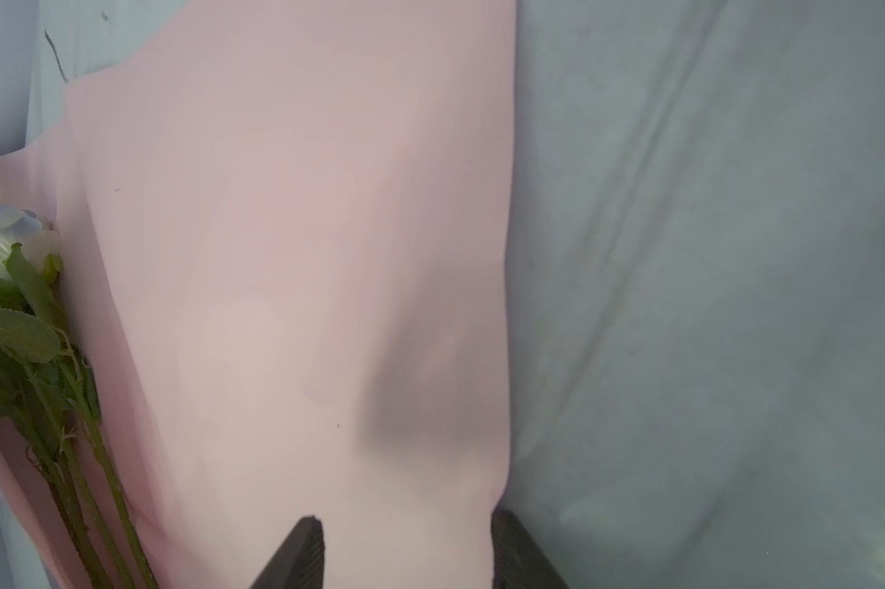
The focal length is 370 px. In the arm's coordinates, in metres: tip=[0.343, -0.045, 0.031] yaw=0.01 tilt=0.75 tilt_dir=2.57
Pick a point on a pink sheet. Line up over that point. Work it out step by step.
Pink sheet: at (281, 258)
Where the gripper would land: (436, 502)
Offset right in the picture ≈ -0.061 m
Offset up in the picture ≈ 0.069 m
Picture right, in the arm's axes = (cos(yaw), sin(yaw)) = (cos(0.01), sin(0.01)) = (1.000, 0.010)
Picture up, in the arm's axes = (-sin(yaw), cos(yaw)) = (-0.010, 1.000)
Move = offset right × picture right + offset up × picture up = -0.061 × (1.000, 0.010) + 0.069 × (-0.010, 1.000) = (-0.062, 0.068) m
Goal = tip + move = (0.343, -0.045) + (-0.062, 0.068) = (0.281, 0.023) m
Length of the move = √((-0.062)² + 0.068²) = 0.092 m
Lined up before the move (within 0.02 m)? 0.092 ≥ 0.02, so no
